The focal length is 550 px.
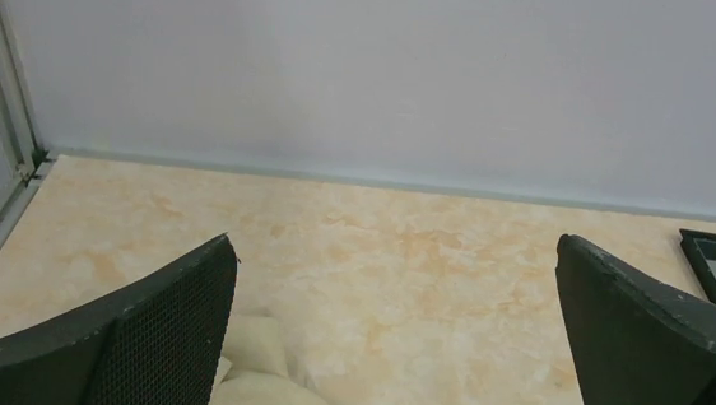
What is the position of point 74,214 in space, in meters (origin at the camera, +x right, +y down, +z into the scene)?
(-0.299, 0.012, 0.603)

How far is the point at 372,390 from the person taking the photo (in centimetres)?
50.2

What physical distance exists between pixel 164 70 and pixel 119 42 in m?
0.053

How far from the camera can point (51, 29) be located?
0.592m

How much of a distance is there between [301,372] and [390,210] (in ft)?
0.798

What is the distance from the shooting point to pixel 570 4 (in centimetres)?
56.8

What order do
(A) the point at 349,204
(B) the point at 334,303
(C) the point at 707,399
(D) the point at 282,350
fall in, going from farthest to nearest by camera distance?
(A) the point at 349,204, (B) the point at 334,303, (D) the point at 282,350, (C) the point at 707,399

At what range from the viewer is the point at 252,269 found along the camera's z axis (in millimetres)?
584

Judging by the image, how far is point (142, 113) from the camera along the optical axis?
0.663m

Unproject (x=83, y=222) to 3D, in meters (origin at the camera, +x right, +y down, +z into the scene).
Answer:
(-0.287, 0.020, 0.597)

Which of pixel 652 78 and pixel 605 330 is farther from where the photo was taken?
pixel 652 78

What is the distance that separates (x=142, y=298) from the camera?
101mm

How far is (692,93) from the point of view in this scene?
2.107ft

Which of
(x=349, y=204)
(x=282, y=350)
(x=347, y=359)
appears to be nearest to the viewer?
(x=282, y=350)

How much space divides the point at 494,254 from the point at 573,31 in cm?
27.0

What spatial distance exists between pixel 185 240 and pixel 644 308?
1.821 feet

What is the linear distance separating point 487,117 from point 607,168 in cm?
19.5

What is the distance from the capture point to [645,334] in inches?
3.67

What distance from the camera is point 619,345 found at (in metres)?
0.104

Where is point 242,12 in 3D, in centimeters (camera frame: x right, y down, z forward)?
(-12.1, -20.0, 57.9)

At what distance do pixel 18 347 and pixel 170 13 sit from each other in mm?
566

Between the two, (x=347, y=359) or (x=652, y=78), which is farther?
(x=652, y=78)

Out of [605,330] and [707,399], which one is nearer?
[707,399]
